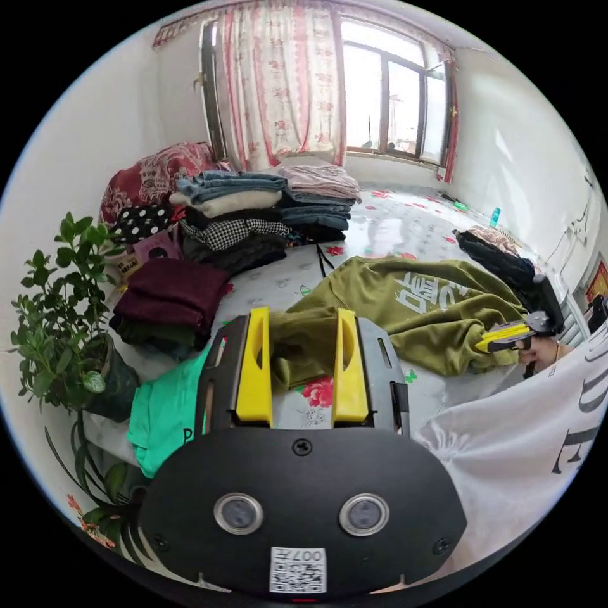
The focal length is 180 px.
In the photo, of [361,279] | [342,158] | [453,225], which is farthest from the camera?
[342,158]

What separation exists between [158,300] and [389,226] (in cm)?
122.9

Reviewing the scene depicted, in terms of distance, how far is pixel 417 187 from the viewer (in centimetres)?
183.2

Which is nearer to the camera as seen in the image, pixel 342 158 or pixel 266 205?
pixel 266 205

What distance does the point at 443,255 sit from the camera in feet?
2.547

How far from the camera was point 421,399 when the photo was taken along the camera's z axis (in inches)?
13.78

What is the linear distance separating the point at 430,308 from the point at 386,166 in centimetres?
215.2

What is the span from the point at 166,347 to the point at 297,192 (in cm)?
74.8

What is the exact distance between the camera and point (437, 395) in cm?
34.7

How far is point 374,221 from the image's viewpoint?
1.055 m

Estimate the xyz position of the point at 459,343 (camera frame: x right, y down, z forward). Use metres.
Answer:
(0.460, 0.104, 0.409)

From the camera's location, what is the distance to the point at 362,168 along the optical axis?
164.4 cm

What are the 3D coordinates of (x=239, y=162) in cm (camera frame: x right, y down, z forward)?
(-67.0, -145.9, 134.3)

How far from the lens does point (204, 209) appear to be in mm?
510

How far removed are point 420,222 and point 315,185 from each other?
918mm

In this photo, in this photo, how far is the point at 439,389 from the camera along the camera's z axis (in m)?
0.357

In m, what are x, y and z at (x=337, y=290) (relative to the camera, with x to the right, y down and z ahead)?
(0.106, -0.063, 0.588)

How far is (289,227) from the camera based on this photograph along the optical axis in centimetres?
79.0

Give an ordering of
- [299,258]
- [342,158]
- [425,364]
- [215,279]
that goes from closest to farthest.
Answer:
[425,364] → [215,279] → [299,258] → [342,158]

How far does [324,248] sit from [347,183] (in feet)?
1.130

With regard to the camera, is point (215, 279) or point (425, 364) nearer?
point (425, 364)

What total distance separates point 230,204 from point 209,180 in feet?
0.395

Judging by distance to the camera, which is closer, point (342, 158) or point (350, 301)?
point (350, 301)
